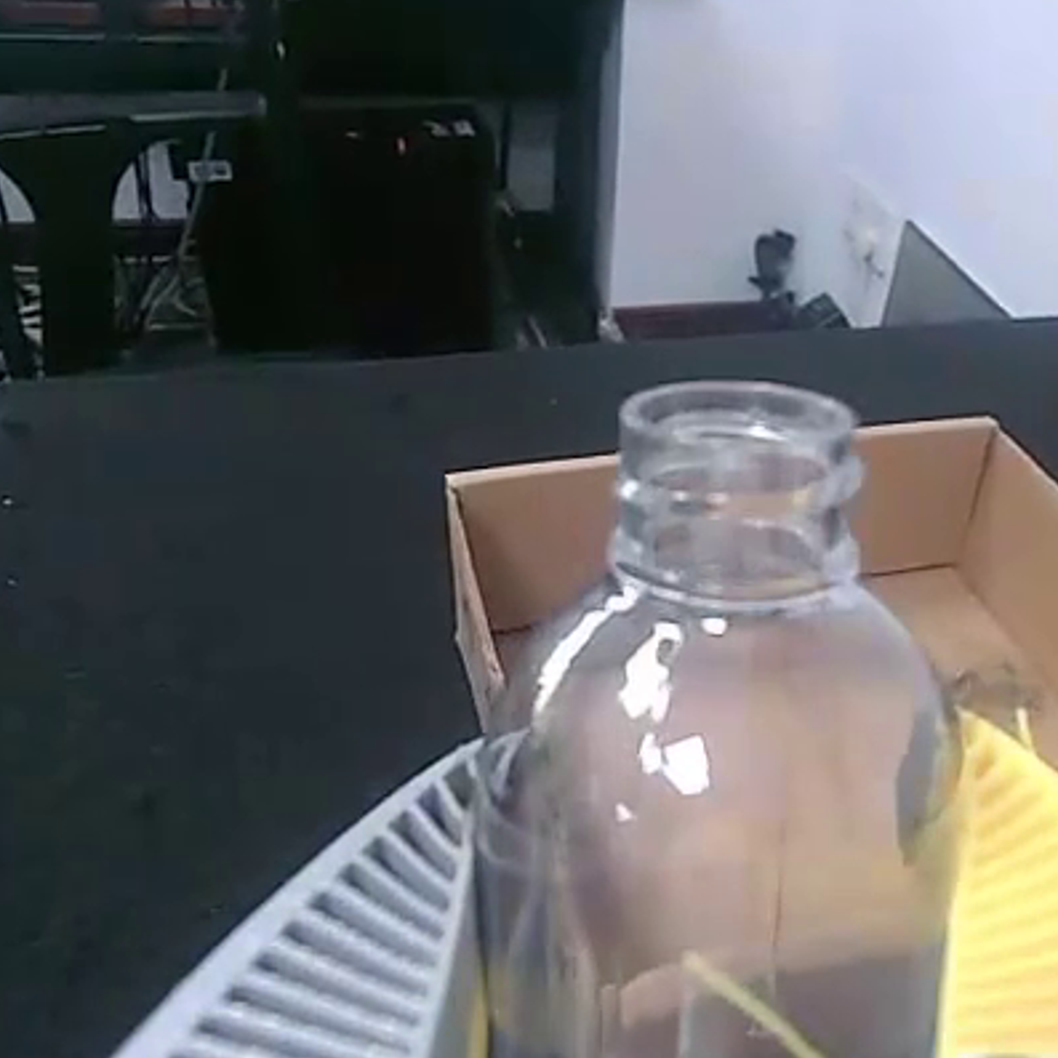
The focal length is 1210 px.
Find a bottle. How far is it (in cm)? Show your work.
Position in the image: (718, 816)
Edge pixels: (481, 792), (950, 792)
Apparent size = 950 − 481 = 469 px
True size ≈ 4.0 cm
Distance = focal length × true size ÷ apparent size = 1210 × 4.0 ÷ 469 = 10.3 cm
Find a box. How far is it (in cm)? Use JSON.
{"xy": [995, 568], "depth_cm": 35.8}
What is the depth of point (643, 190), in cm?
172.7
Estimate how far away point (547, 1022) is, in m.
0.100
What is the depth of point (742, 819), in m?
0.095
